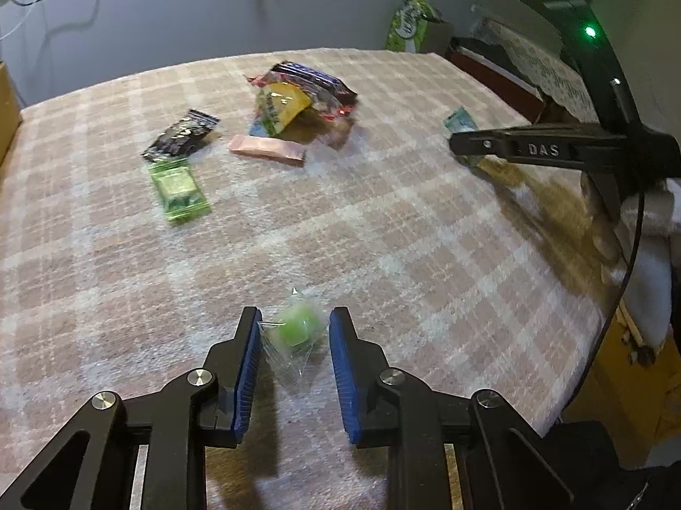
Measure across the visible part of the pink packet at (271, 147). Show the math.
True span ≈ 5.1 cm
Opposite edges: (229, 142), (305, 152)
Span in the image = √((305 - 229)² + (152 - 142)²) = 77 px
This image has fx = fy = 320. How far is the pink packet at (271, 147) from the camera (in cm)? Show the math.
Distance = focal length · true span / span in the image = 320 · 5.1 / 77 = 21.2 cm
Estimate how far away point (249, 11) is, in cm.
61.6
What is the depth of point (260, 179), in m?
0.19
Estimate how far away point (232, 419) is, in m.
0.06
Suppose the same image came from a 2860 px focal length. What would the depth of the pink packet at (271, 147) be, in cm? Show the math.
Distance = focal length · true span / span in the image = 2860 · 5.1 / 77 = 189.4 cm
